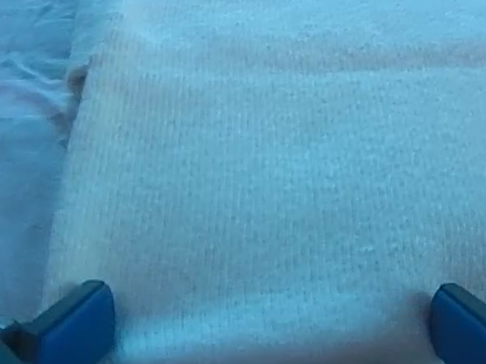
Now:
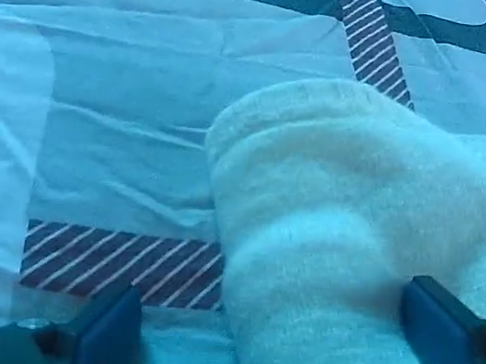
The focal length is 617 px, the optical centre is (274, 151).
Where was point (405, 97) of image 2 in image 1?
out of view
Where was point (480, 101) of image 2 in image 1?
out of view
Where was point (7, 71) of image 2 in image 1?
out of view
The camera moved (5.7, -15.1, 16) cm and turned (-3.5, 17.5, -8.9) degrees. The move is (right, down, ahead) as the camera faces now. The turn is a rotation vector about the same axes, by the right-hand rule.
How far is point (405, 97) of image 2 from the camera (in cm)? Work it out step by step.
Same point in image 1: out of view, so can't triangulate
Depth by eye ≈ 25.6 cm
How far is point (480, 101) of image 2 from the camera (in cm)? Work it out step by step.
Same point in image 1: out of view, so can't triangulate
Depth by eye ≈ 27.1 cm
